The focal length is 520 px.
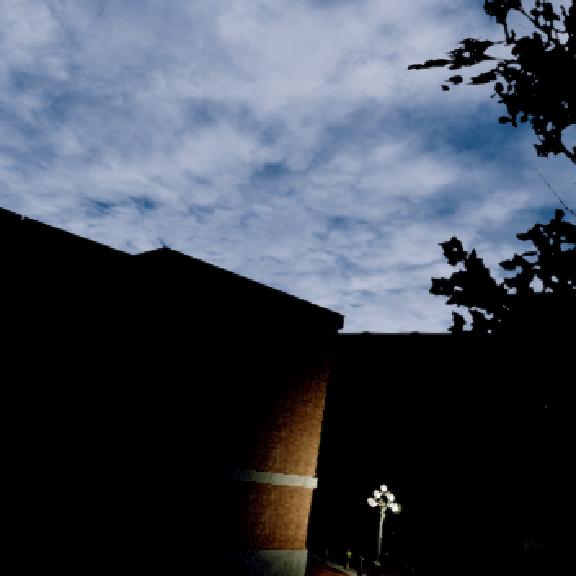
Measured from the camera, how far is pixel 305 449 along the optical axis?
909 inches

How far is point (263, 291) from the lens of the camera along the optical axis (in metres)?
21.7

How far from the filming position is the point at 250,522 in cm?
2103

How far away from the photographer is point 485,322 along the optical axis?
9.51ft

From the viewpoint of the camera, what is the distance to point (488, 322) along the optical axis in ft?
9.48

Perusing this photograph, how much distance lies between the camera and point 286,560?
21.9 metres

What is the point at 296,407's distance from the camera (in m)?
22.9

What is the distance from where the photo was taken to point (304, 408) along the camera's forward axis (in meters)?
23.2

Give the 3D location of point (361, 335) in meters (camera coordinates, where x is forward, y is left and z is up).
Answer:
(45.94, -6.32, -3.85)

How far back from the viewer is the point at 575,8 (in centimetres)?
326
